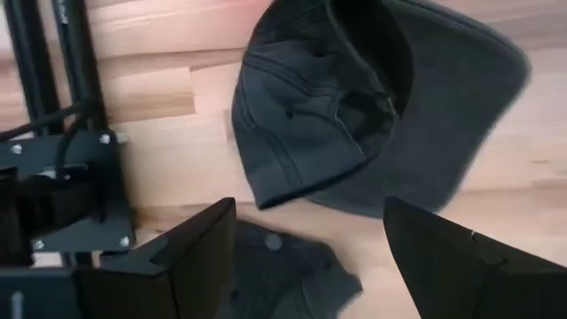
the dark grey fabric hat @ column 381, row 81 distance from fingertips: 14.8 cm
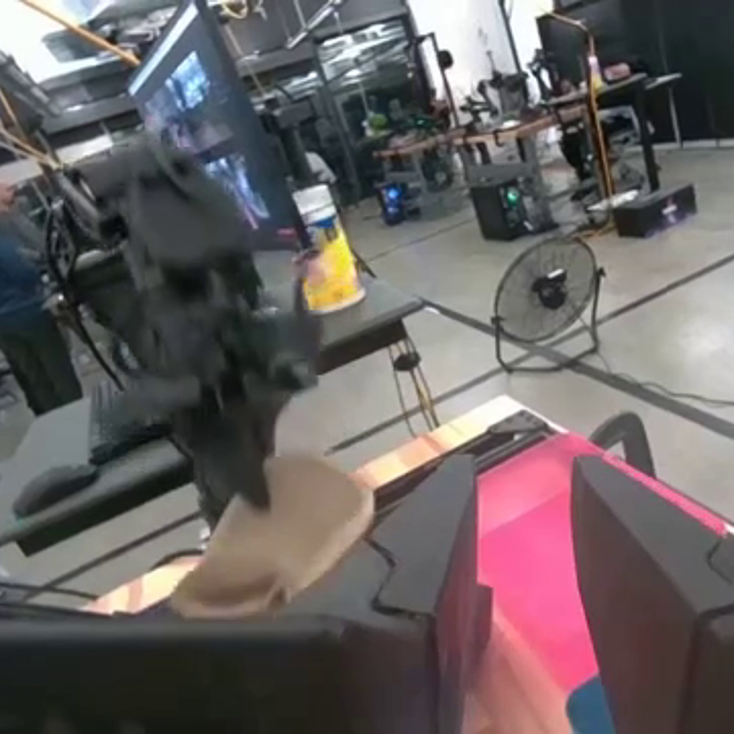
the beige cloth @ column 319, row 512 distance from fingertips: 35.4 cm
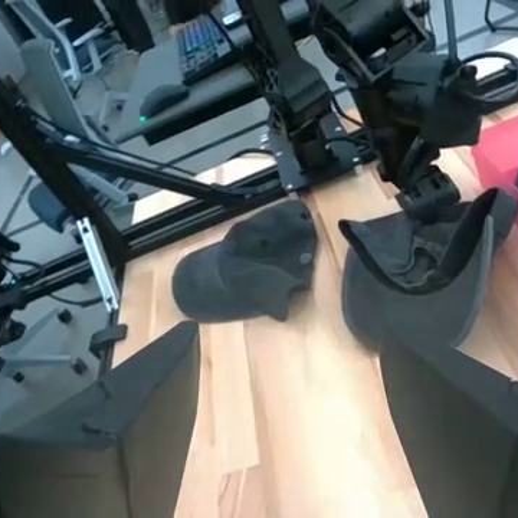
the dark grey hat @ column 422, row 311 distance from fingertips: 41.5 cm
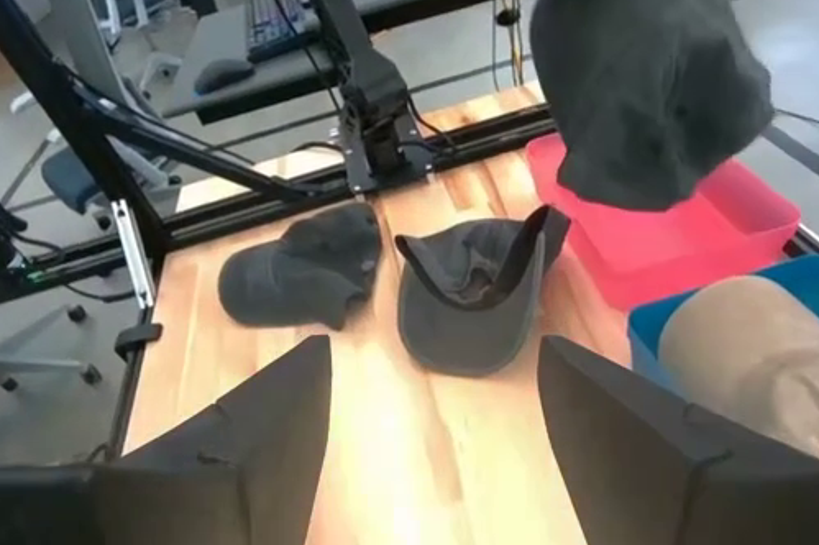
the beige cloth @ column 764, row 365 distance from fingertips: 40.3 cm
